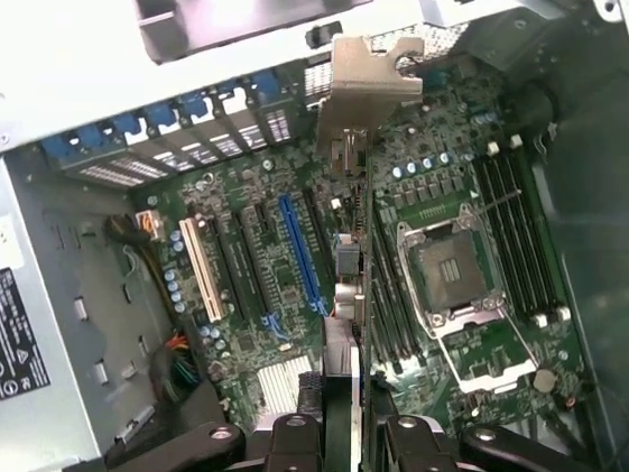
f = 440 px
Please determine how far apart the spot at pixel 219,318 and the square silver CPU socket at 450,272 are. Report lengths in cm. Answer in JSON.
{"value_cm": 19.5}
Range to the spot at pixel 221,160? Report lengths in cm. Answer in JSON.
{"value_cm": 36.7}
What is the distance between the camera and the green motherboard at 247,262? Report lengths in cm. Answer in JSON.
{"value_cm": 36.9}
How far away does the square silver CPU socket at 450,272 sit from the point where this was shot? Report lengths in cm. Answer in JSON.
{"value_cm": 36.9}
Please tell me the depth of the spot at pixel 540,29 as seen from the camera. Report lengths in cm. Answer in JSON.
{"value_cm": 25.4}
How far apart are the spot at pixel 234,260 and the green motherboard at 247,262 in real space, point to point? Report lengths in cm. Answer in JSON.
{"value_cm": 1.1}
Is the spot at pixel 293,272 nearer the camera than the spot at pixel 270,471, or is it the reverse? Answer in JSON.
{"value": "spot at pixel 270,471"}
